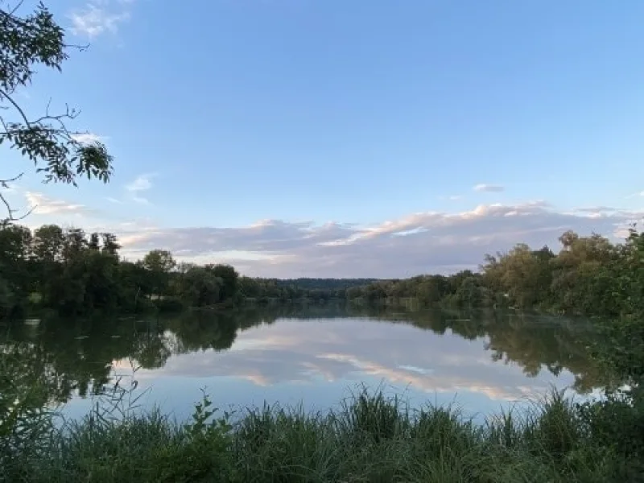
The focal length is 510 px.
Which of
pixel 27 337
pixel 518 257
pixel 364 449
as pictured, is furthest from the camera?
pixel 518 257

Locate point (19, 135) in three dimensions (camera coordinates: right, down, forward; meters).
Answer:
(-1.94, -0.68, 3.27)

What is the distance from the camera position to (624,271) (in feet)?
13.3

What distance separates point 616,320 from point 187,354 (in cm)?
2251

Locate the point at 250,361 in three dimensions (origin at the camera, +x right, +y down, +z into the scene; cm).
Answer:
(-293, 494, 2088)

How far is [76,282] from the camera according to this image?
169 ft

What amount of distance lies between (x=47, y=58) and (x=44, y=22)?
22 cm

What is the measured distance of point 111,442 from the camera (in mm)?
5020

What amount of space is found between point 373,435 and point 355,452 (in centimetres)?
118

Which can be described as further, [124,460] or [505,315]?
[505,315]

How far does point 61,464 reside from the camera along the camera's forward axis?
4.48 metres

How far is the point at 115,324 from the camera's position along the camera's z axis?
4225 centimetres

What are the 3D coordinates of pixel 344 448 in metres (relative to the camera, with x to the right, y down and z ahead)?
(0.24, 2.26, 5.54)

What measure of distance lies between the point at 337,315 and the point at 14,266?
125ft

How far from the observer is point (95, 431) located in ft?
17.5

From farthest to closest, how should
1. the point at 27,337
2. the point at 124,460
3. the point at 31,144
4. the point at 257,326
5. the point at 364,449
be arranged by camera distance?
the point at 257,326
the point at 27,337
the point at 364,449
the point at 124,460
the point at 31,144

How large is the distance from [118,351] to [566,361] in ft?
64.4

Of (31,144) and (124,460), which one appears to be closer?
(31,144)

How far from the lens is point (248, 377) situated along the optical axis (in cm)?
1642

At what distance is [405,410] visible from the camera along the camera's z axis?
24.1ft

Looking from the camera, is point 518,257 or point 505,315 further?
point 518,257

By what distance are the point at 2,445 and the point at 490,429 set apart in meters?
5.59

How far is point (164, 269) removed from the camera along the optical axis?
257ft
